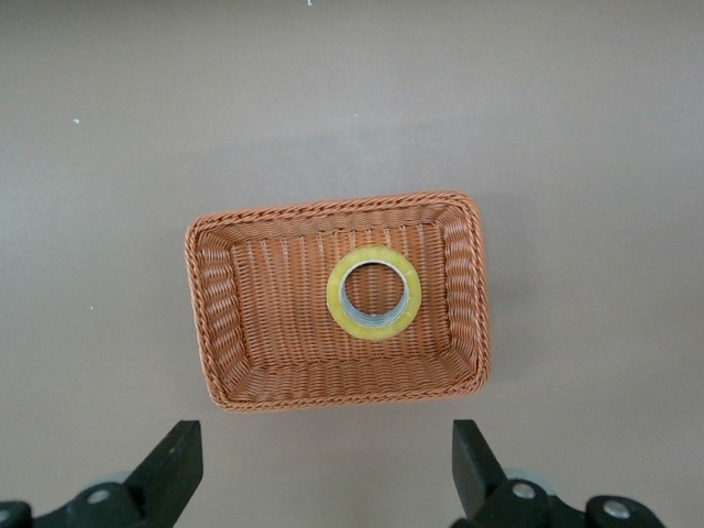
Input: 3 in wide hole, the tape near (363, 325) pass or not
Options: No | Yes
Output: No
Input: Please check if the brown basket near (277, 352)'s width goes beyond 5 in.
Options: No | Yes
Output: Yes
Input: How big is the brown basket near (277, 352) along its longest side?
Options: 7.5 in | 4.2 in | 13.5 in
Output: 13.5 in
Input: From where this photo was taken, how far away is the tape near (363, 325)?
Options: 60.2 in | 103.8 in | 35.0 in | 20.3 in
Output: 20.3 in
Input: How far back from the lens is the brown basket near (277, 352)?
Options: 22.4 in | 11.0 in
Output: 22.4 in
